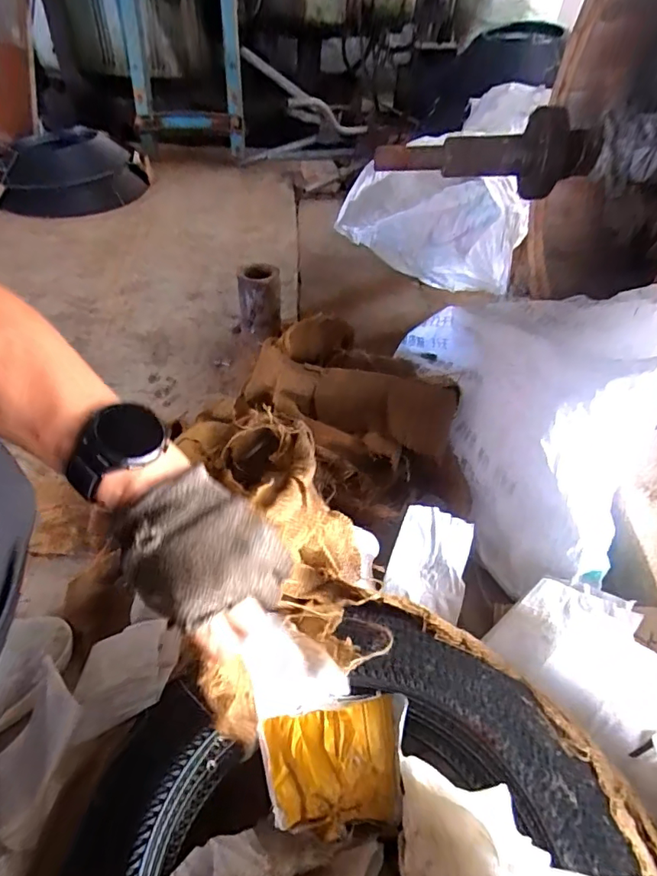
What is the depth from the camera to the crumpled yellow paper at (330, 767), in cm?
38.3
